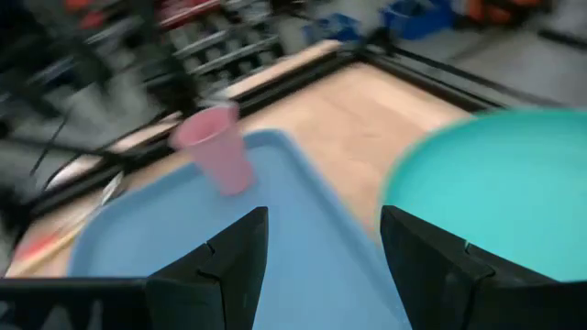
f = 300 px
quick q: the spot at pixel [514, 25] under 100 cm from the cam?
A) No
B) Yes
A
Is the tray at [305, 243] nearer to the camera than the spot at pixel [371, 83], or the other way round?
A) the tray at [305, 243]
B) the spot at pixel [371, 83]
A
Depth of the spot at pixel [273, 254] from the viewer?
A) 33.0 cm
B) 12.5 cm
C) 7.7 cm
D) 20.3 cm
A
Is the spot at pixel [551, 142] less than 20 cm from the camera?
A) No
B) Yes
A
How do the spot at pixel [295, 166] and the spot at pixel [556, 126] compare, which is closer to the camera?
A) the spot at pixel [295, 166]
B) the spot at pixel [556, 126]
B
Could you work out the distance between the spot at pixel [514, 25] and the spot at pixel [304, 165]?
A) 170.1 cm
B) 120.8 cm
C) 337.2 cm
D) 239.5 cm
D
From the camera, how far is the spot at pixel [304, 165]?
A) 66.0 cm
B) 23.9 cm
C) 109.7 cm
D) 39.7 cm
D
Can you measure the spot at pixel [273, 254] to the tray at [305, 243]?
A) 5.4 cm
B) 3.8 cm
B
